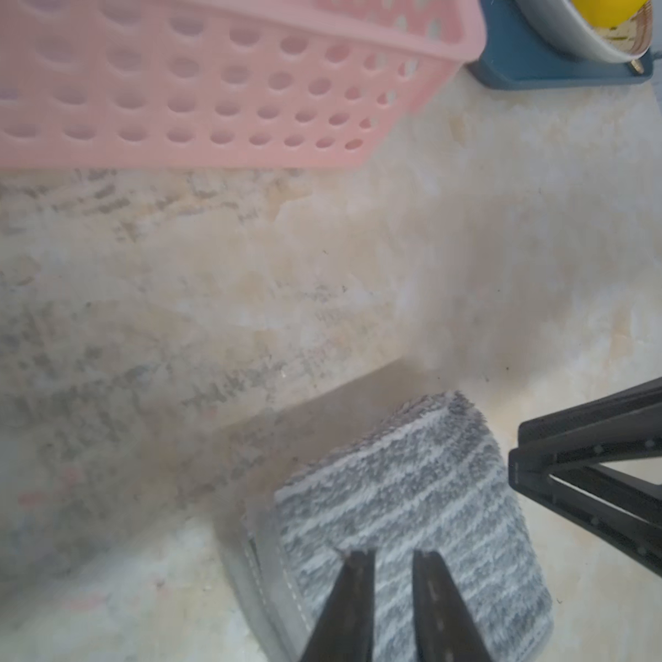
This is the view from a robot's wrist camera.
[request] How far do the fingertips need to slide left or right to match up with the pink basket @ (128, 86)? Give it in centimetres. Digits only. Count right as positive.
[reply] -6.9
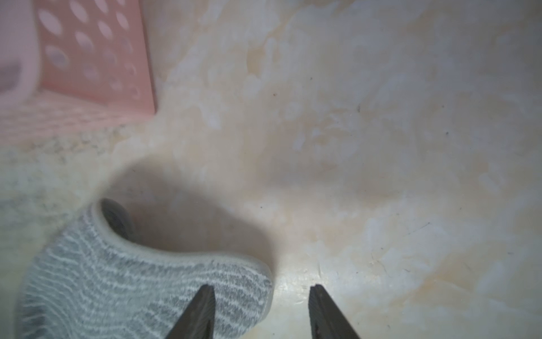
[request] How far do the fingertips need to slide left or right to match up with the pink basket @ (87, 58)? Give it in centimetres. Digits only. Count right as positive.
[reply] -10.2
